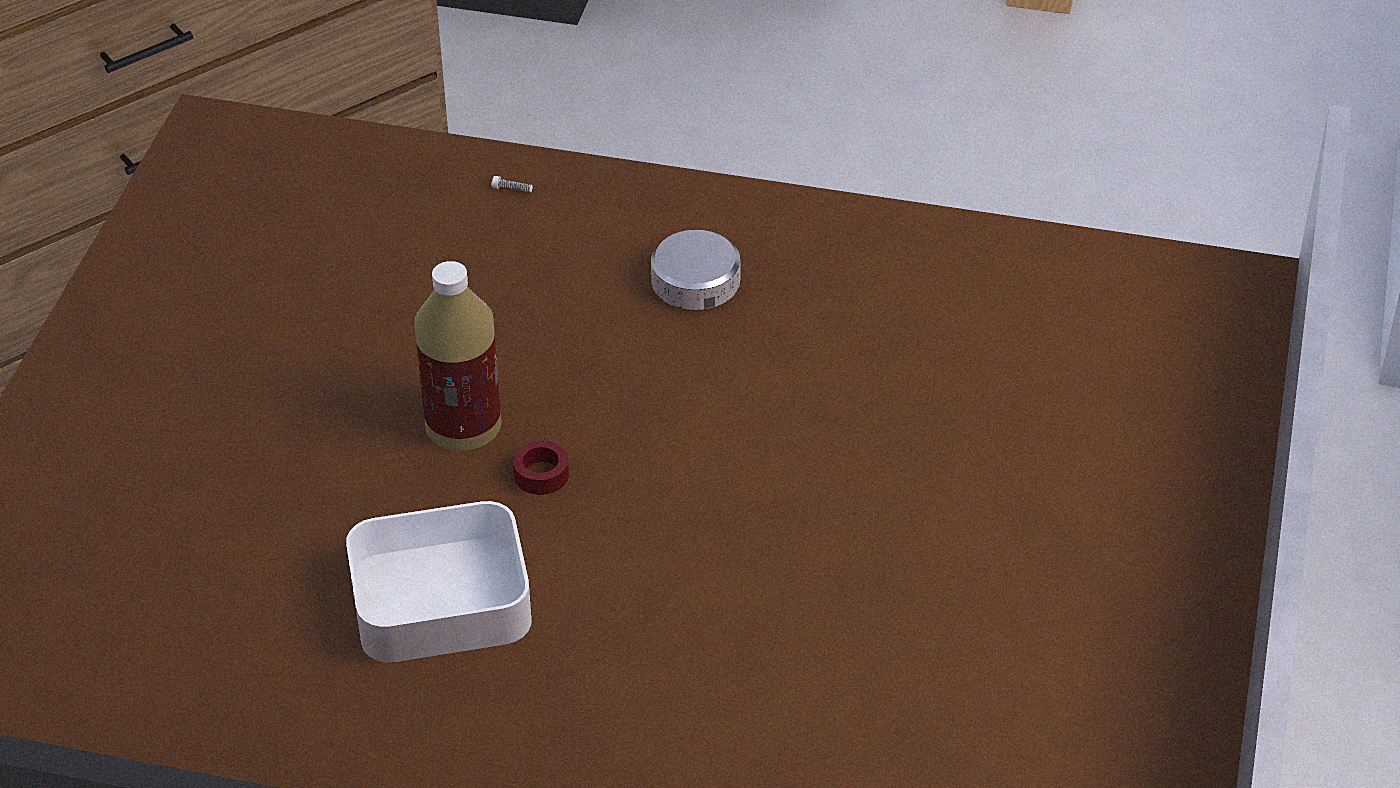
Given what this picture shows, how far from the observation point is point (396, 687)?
2.26 meters

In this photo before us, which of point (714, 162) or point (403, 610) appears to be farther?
point (714, 162)

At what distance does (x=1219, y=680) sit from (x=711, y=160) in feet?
6.75

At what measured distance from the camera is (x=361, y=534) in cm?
233.5

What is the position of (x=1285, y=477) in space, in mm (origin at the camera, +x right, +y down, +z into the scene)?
(472, 67, 2198)

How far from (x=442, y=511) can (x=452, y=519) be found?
0.046ft

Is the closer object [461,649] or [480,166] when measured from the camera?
[461,649]

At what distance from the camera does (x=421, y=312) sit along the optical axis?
2.38 meters

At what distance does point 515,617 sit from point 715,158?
2001 millimetres

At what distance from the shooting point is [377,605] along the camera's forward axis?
2.32m

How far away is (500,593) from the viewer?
2.33 meters

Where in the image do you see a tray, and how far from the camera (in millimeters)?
(439,581), 2338 millimeters

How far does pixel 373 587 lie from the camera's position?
2333 millimetres

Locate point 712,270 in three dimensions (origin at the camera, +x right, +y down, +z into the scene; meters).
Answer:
(0.012, -0.117, 2.574)

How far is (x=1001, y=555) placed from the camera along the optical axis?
2.36m

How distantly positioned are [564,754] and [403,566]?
0.819 ft

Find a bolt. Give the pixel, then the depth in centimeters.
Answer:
[510,184], 270.7 centimeters

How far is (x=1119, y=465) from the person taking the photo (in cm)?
243.7
